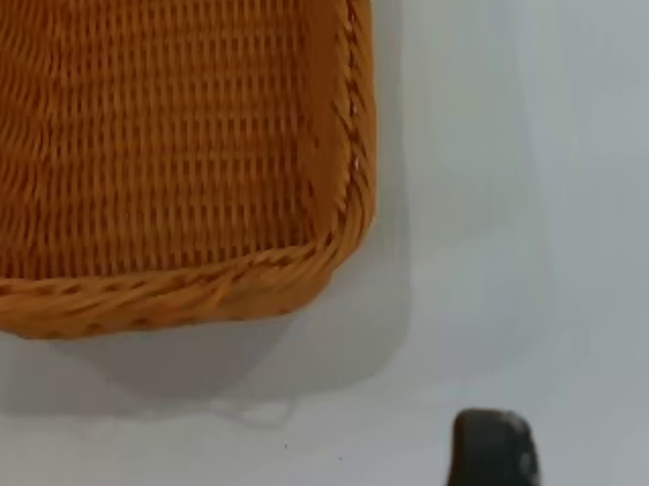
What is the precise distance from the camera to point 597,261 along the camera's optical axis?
20.74 inches

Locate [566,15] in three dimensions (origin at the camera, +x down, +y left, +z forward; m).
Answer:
(-0.111, -0.118, 0.593)

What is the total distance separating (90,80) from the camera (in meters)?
0.599

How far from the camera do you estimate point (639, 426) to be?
0.490 meters

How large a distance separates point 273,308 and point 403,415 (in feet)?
0.247

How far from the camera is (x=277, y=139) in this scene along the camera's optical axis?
1.865 ft

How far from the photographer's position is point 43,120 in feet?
1.924

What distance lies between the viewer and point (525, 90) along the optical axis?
1.885ft

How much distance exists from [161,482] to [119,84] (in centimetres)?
19.8

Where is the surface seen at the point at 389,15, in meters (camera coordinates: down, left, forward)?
(-0.113, -0.032, 0.607)

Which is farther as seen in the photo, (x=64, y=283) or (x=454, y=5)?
(x=454, y=5)

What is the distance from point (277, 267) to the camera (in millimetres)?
433

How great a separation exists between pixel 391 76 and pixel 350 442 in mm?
183

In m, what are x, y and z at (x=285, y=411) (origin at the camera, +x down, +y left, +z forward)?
(0.069, 0.016, 0.512)

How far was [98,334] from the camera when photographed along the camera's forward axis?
1.614ft

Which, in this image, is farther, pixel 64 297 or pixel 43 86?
pixel 43 86

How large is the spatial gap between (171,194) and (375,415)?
139 mm

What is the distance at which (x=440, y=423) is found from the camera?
0.501 m

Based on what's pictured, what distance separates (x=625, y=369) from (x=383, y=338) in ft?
0.326

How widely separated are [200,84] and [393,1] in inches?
4.19
